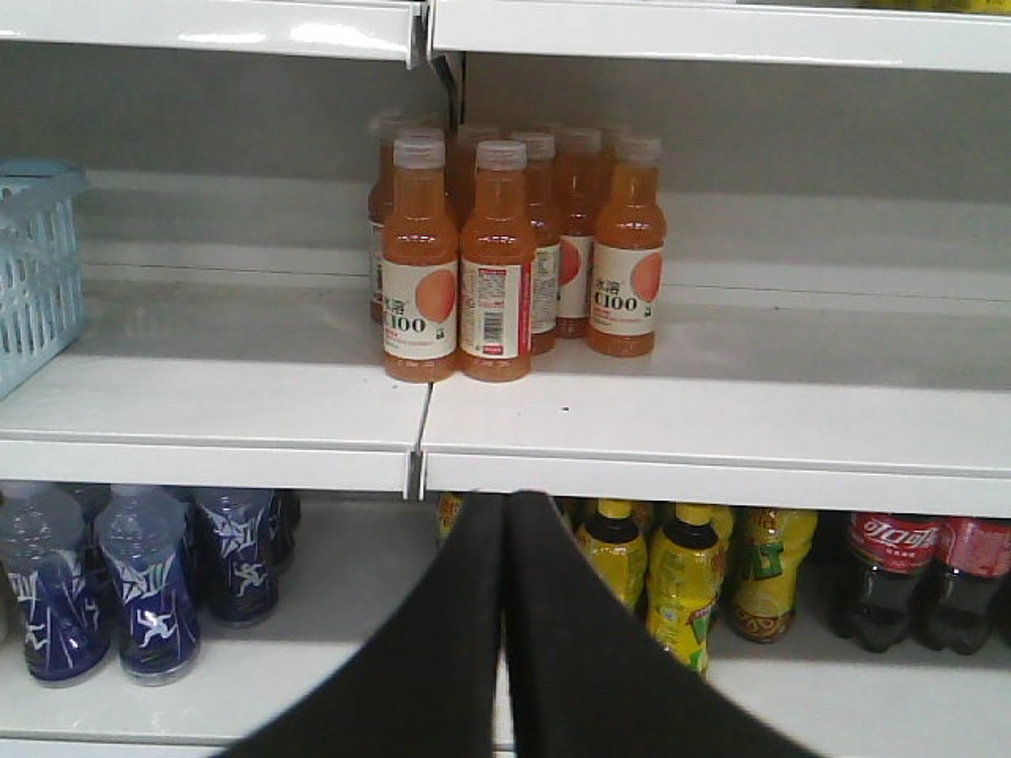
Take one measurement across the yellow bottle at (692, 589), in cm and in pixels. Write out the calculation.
Actual size ≈ 6.2 cm
Edges: (647, 586), (718, 592)
Size in pixels = √((718 - 647)² + (592 - 586)²) = 71 px
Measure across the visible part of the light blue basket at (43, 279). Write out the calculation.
Actual size ≈ 17.7 cm
Edges: (43, 161), (43, 363)
Size in pixels = 363 - 161 = 202 px
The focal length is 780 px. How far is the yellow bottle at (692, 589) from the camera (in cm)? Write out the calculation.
Depth = focal length · actual size / size in pixels = 780 · 6.2 / 71 = 68.1 cm
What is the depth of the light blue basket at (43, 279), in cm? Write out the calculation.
Depth = focal length · actual size / size in pixels = 780 · 17.7 / 202 = 68.3 cm
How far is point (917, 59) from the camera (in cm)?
44.6
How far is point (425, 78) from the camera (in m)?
0.789
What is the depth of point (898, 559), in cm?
75.3
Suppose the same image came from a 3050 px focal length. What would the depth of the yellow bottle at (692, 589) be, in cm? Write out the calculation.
Depth = focal length · actual size / size in pixels = 3050 · 6.2 / 71 = 266.3 cm
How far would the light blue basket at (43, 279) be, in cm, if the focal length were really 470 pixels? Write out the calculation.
Depth = focal length · actual size / size in pixels = 470 · 17.7 / 202 = 41.2 cm
